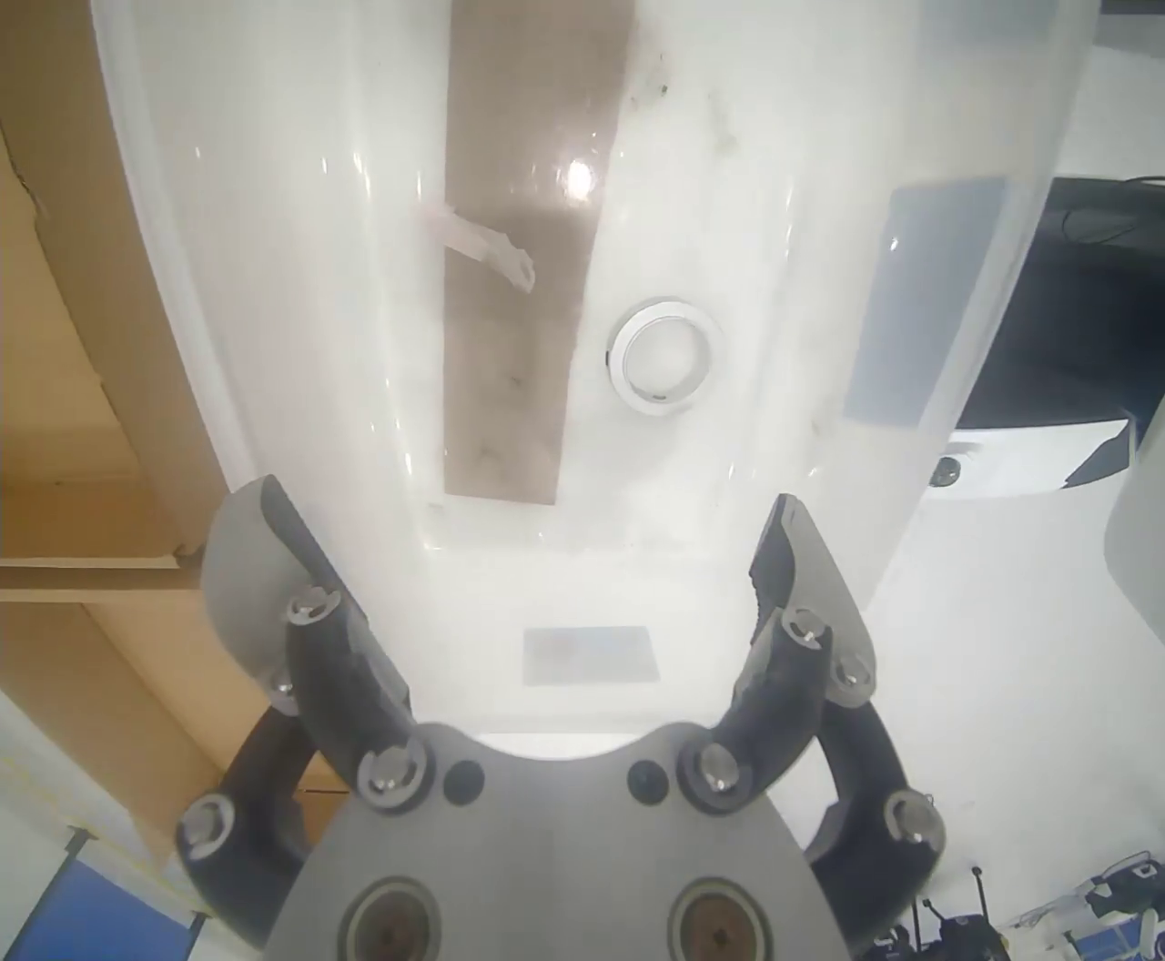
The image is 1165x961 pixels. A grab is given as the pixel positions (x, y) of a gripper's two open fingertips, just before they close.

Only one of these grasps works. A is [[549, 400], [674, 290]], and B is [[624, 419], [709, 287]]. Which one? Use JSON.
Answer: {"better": "B", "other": "slips"}

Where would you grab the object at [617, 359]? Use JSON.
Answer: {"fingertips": [[598, 402], [734, 300]]}

